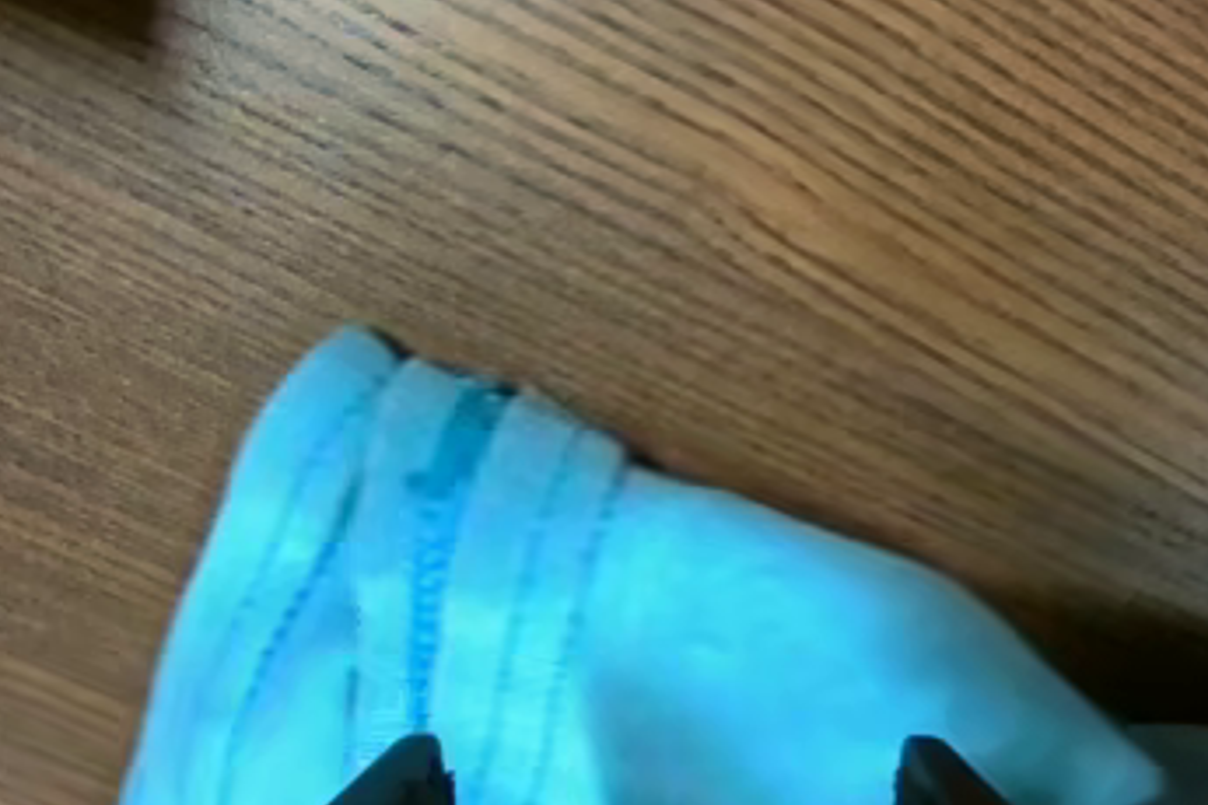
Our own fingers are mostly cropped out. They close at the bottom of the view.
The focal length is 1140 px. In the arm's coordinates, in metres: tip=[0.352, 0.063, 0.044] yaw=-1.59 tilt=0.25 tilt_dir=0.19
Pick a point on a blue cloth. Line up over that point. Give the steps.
Blue cloth: pixel (667, 656)
Where the gripper would land: (695, 579)
Offset right in the image ≈ -0.004 m
Offset up in the image ≈ -0.010 m
Image right, in the arm's axes = (cos(yaw), sin(yaw)) = (cos(-1.59), sin(-1.59)) = (-0.019, -1.000)
Image up, in the arm's axes = (-sin(yaw), cos(yaw)) = (1.000, -0.019)
Move = offset right · image right + offset up · image up = -0.004 · (-0.019, -1.000) + (-0.010) · (1.000, -0.019) = (-0.010, 0.004) m
Target = tip + move = (0.352, 0.063) + (-0.010, 0.004) = (0.342, 0.067) m
Distance to move = √((-0.010)² + 0.004²) = 0.011 m
Lined up before moving (within 0.02 m)? 0.011 < 0.02, so yes
